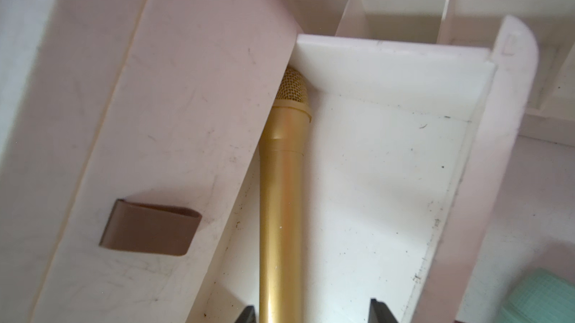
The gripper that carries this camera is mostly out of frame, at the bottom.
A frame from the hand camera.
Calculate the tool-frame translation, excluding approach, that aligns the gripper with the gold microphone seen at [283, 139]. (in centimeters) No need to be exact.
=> 2 cm left and 3 cm up
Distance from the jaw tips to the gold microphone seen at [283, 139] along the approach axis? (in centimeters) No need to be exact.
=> 11 cm
